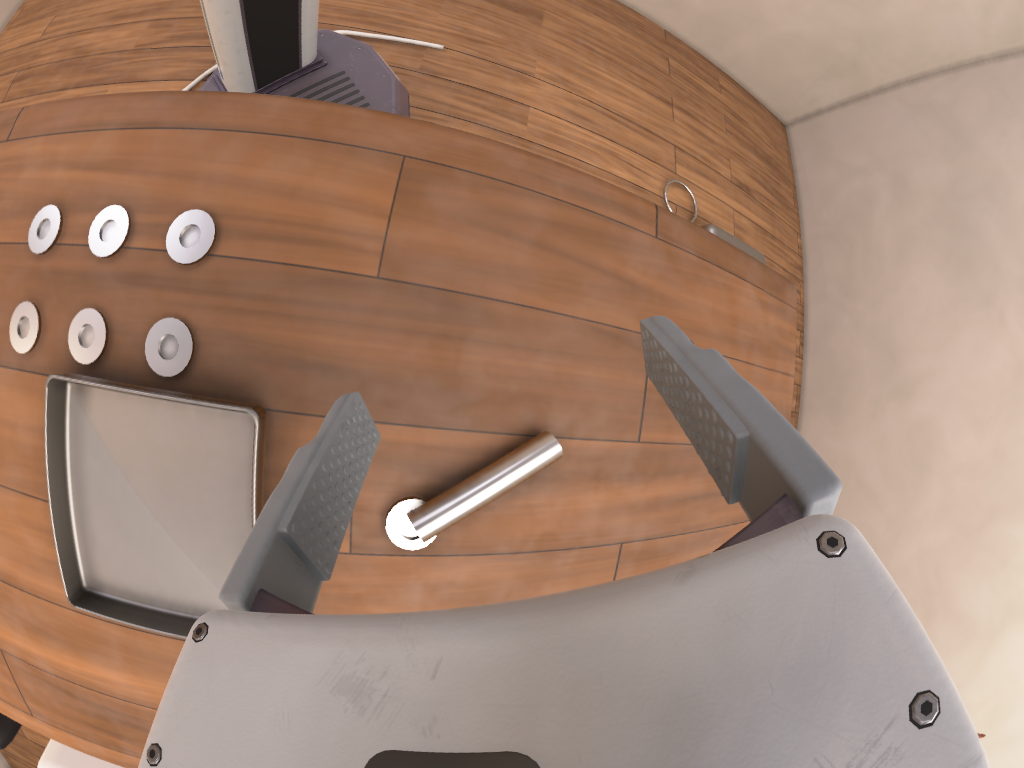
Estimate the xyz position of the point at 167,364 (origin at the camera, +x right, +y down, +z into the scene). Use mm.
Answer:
(-209, -12, 185)

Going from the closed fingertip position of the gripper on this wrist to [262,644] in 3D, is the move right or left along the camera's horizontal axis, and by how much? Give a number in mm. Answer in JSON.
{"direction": "left", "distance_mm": 32}

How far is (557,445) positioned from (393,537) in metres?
0.125

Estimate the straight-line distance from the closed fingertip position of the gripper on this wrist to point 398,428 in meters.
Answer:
0.128

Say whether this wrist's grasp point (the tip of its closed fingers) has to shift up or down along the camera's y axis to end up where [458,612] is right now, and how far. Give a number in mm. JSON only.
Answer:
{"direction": "down", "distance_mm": 30}

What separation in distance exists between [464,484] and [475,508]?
1.7cm

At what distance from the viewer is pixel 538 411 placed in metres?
0.289

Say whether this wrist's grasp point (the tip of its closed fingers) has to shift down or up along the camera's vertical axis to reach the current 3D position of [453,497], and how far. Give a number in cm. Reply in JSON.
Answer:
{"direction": "down", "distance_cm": 7.1}

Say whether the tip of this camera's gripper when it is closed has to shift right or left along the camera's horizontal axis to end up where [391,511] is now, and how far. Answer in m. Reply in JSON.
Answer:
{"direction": "left", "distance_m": 0.073}

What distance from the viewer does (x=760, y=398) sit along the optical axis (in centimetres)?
8.2

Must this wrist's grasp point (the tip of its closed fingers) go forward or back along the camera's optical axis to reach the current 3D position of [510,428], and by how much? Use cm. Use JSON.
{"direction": "forward", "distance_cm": 13.5}

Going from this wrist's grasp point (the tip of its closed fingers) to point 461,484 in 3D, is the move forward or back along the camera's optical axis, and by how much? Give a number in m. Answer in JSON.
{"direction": "forward", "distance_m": 0.108}

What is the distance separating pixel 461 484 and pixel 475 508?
0.018 m

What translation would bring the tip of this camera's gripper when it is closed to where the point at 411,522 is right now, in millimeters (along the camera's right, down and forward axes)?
(-58, 86, 89)

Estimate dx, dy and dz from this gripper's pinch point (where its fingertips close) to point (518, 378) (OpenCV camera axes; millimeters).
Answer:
(8, -3, 136)

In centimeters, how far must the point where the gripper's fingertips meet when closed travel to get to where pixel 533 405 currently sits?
14.3

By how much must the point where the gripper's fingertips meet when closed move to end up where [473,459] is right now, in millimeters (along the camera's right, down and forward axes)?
(-22, 51, 125)

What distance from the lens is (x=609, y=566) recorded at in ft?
1.059

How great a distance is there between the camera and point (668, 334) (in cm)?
12.0

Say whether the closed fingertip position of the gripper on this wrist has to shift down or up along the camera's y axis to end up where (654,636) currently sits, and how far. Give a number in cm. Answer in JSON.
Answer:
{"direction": "down", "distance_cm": 2.7}
